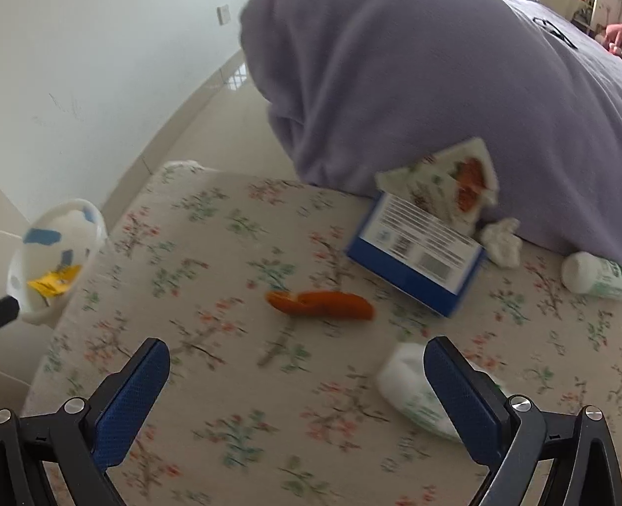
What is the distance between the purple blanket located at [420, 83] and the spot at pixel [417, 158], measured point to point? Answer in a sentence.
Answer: The purple blanket located at [420, 83] and the spot at pixel [417, 158] are 6.1 cm apart.
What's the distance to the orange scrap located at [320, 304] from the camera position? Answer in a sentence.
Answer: The orange scrap located at [320, 304] sits 21.1 cm from the camera.
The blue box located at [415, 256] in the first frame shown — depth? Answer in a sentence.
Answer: Relative to the camera, the blue box located at [415, 256] in the first frame shown sits at a depth of 20.6 cm.
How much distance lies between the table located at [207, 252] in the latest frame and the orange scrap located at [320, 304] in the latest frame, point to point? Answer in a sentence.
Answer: The real-world distance between the table located at [207, 252] in the latest frame and the orange scrap located at [320, 304] in the latest frame is approximately 11.5 cm.
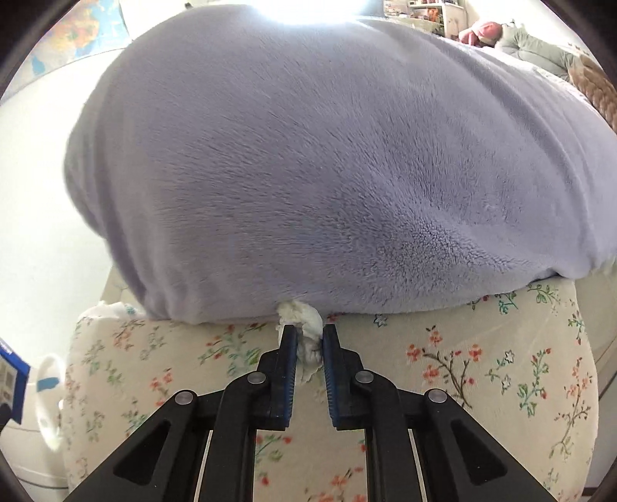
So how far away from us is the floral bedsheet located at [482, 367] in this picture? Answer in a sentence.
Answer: From the viewpoint of this photo, the floral bedsheet located at [482, 367] is 11.1 cm away.
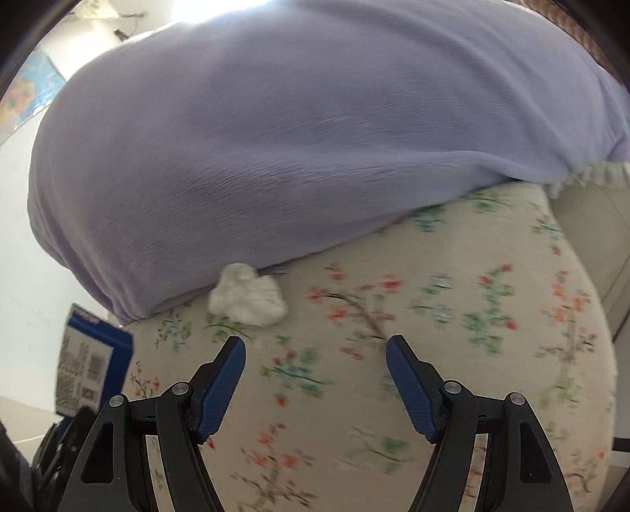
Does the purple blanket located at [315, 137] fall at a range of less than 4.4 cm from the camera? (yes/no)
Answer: No.
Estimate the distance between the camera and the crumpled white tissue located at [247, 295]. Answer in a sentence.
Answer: Looking through the camera, the crumpled white tissue located at [247, 295] is about 13.0 cm away.
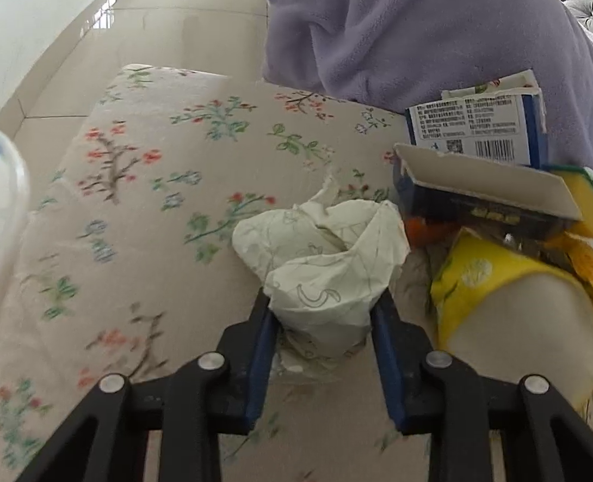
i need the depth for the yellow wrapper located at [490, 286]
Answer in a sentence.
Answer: From the viewpoint of this photo, the yellow wrapper located at [490, 286] is 13.6 cm away.
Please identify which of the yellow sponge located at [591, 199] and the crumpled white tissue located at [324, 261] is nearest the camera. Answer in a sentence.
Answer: Checking the yellow sponge located at [591, 199] against the crumpled white tissue located at [324, 261], the one with less depth is the crumpled white tissue.
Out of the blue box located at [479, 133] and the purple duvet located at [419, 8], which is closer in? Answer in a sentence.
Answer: Of the purple duvet located at [419, 8] and the blue box located at [479, 133], the one nearer the lens is the blue box.
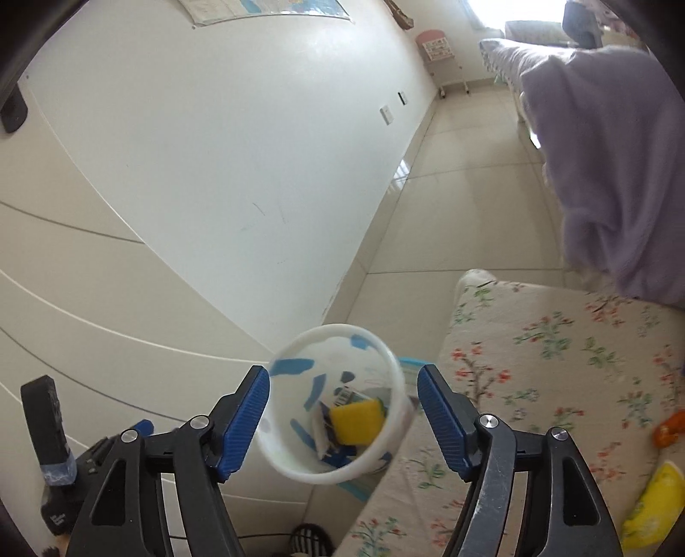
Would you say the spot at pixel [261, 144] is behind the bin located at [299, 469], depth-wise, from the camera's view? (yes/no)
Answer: Yes.
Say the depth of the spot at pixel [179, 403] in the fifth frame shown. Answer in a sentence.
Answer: The spot at pixel [179, 403] in the fifth frame shown lies at roughly 28.7 cm from the camera.
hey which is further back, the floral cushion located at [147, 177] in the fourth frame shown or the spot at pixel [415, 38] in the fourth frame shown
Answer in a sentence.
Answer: Of the two, the floral cushion located at [147, 177] in the fourth frame shown and the spot at pixel [415, 38] in the fourth frame shown, the farther is the spot at pixel [415, 38] in the fourth frame shown.
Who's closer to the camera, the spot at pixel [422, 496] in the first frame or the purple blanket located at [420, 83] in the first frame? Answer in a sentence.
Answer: Comparing the spot at pixel [422, 496] in the first frame and the purple blanket located at [420, 83] in the first frame, the smaller distance from the camera belongs to the spot at pixel [422, 496] in the first frame.
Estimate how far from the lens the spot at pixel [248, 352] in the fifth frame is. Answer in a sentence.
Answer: The spot at pixel [248, 352] in the fifth frame sits 39.8 cm from the camera.
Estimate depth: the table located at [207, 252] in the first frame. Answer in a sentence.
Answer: Relative to the camera, the table located at [207, 252] in the first frame sits at a depth of 25.9 cm.
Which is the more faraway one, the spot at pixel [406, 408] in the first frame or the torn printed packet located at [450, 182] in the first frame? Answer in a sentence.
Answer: For the spot at pixel [406, 408] in the first frame versus the torn printed packet located at [450, 182] in the first frame, the deeper object is the torn printed packet located at [450, 182] in the first frame.
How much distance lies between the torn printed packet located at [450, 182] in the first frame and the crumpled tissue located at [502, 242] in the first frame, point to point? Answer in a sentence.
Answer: The distance from the torn printed packet located at [450, 182] in the first frame to the crumpled tissue located at [502, 242] in the first frame is 7.1 cm.
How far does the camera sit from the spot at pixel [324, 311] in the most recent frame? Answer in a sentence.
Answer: The image puts the spot at pixel [324, 311] in the most recent frame at a depth of 69.9 cm.
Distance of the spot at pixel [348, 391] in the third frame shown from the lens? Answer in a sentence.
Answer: The spot at pixel [348, 391] in the third frame shown has a depth from the camera of 11.2 cm.
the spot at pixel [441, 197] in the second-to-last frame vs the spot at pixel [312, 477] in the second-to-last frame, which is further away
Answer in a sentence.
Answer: Between the spot at pixel [441, 197] in the second-to-last frame and the spot at pixel [312, 477] in the second-to-last frame, the object deeper in the scene is the spot at pixel [441, 197] in the second-to-last frame.
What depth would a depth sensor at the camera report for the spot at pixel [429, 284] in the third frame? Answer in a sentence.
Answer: Along the camera's viewing axis, the spot at pixel [429, 284] in the third frame is 11.9 cm out.
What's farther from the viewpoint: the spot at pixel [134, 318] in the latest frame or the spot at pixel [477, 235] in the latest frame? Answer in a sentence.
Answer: Between the spot at pixel [477, 235] in the latest frame and the spot at pixel [134, 318] in the latest frame, the one that lies farther from the camera is the spot at pixel [477, 235] in the latest frame.
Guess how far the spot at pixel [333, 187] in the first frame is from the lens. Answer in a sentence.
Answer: From the lens, the spot at pixel [333, 187] in the first frame is about 28.9 cm away.
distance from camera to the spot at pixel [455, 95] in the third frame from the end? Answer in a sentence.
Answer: Measured from the camera, the spot at pixel [455, 95] in the third frame from the end is 9.2 cm away.
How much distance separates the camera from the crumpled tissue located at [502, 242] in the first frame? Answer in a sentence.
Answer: The camera sees the crumpled tissue located at [502, 242] in the first frame at a depth of 22.4 cm.
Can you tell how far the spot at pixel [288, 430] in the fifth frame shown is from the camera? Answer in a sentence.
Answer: The distance between the lens and the spot at pixel [288, 430] in the fifth frame shown is 32.8 cm.
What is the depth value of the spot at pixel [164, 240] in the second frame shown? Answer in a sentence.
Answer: The distance between the camera and the spot at pixel [164, 240] in the second frame shown comes out to 10.3 cm.
